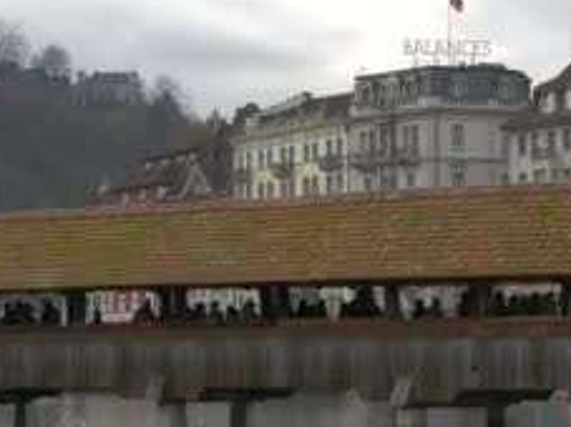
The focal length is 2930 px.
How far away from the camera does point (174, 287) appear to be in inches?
2543

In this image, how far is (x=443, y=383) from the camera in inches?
2376

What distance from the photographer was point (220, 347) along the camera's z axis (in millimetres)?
63901

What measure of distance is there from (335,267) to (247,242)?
3.24m

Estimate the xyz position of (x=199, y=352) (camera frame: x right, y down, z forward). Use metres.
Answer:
(-1.87, 3.05, 64.20)

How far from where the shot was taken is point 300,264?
205 ft

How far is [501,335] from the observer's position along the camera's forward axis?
59.6 metres

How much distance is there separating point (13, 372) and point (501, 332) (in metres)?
13.4

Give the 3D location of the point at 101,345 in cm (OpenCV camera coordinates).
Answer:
(-412, 297, 6602)

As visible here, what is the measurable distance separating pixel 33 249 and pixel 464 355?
12606 mm

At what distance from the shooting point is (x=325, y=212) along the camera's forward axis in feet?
209

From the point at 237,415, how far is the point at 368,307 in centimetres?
585

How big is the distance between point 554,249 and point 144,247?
1132cm

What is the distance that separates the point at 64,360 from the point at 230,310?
4.28 meters

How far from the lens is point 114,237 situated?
66.9 meters

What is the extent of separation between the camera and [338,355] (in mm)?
61912

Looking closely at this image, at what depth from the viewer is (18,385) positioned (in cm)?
6780

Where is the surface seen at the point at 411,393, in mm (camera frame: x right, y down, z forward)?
(2604, 3730, 60682)
